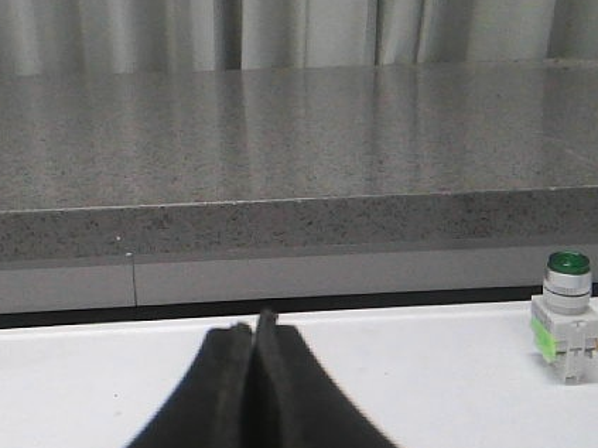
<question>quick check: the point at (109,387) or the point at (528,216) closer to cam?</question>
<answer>the point at (109,387)</answer>
